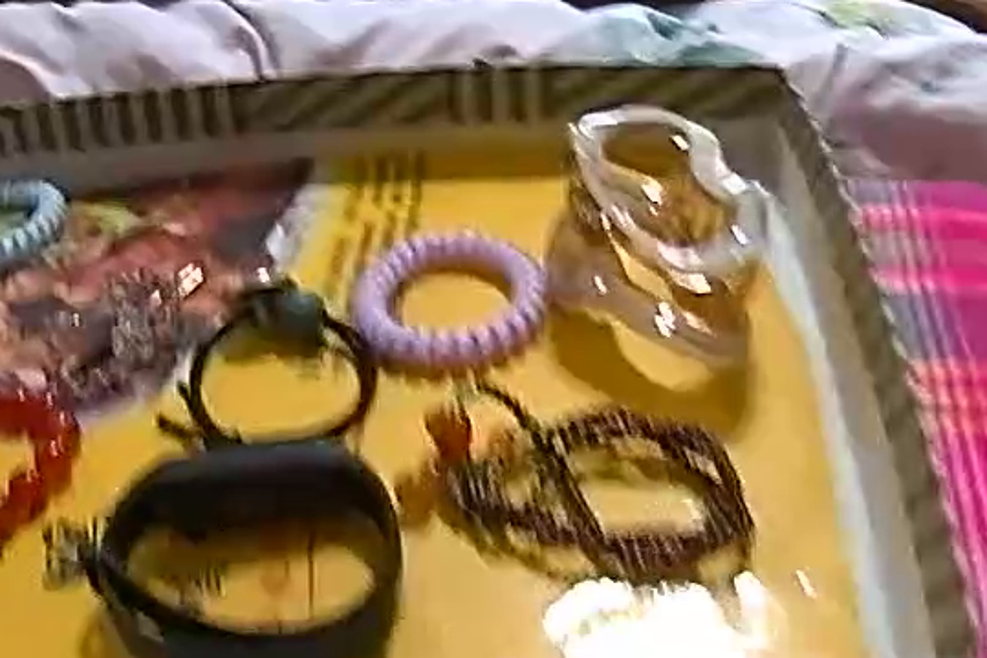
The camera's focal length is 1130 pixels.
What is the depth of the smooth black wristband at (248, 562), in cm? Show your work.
Real size: about 6.7 cm
Edge pixels: (84, 571), (402, 555)
Size in pixels = sqrt((402 - 84)^2 + (571 - 555)^2) = 318 px
Distance from the camera = focal length * real size / size in pixels = 1130 * 6.7 / 318 = 23.8 cm
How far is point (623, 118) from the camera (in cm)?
31.3
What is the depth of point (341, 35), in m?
0.58
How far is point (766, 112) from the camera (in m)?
0.34
